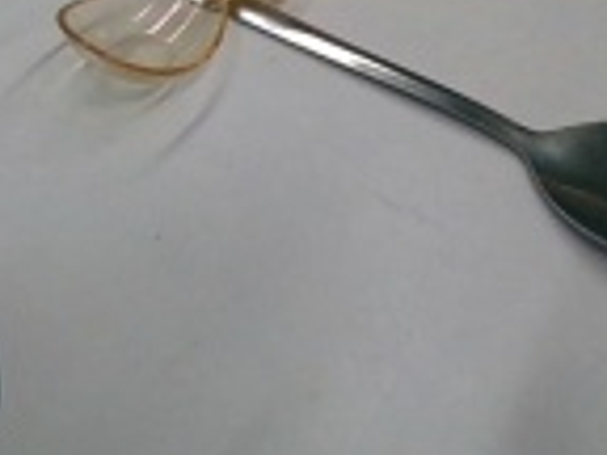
Input: depth from camera for the metal spoon seen at (465,111)
Tell me briefly.
Output: Estimated at 185 mm.
Input: What's the as-the-crow-flies distance from the surface at (200,238) to the surface at (440,179)? Answer in a sentence.
Output: My estimate is 48 mm.
Input: what is distance of the surface at (516,292) to the camera
Answer in a sentence.
Output: It's about 163 mm away.
Input: need distance the metal spoon seen at (465,111) to the surface at (470,330)
Tell me briefly.
Output: Roughly 50 mm.
Input: Quick one: depth of the surface at (31,267)? Tell me briefly.
Output: Close to 157 mm.
